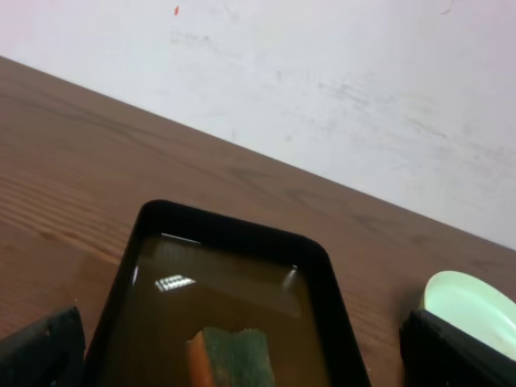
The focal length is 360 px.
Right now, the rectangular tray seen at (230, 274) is 25 centimeters from the gripper tips.
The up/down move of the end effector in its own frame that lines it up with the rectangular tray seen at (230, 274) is 15 centimeters down.
